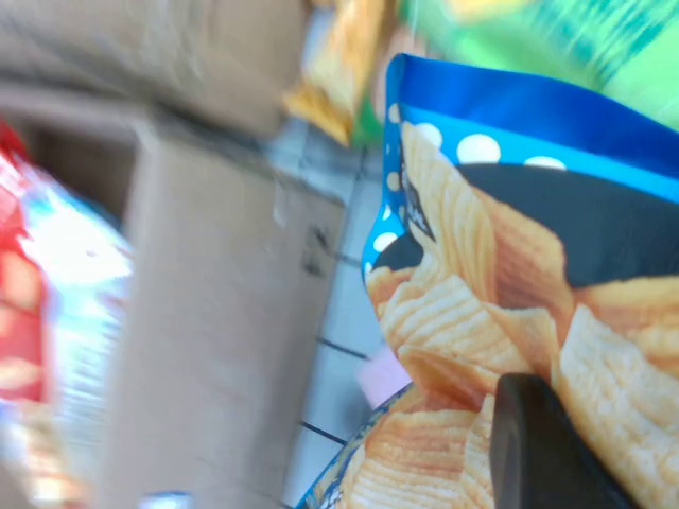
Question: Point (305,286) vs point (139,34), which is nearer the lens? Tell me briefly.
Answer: Measured from the camera, the closer of point (305,286) and point (139,34) is point (139,34).

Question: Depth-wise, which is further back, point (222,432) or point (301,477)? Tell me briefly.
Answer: Of point (222,432) and point (301,477), the more remote from the camera is point (301,477).

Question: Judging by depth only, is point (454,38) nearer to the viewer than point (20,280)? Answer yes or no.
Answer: Yes.

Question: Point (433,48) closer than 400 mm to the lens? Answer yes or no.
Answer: Yes.

